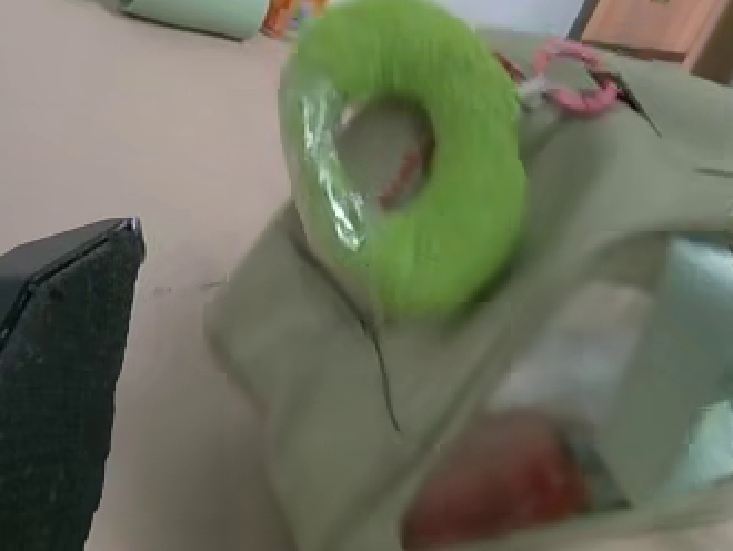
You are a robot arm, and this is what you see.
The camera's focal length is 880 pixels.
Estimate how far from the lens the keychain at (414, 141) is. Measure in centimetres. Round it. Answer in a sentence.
I'd estimate 22 cm.
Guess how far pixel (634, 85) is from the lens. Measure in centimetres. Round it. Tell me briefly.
23 cm.
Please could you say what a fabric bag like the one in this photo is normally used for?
It is normally used for holding and carrying things.
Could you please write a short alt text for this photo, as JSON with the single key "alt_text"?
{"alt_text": "A fuzzy lime-green ring in front of a grey-green fabric bag on a pale surface, with a dark gripper part at the left edge"}
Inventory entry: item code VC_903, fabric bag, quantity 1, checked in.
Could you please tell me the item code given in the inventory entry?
The item code is VC_903.
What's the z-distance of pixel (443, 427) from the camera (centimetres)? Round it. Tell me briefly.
Around 21 cm.
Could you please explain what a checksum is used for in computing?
A checksum is used to detect whether data has been changed or corrupted during storage or transfer.
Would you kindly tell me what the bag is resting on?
The bag is resting on a pale, beige-pink surface.
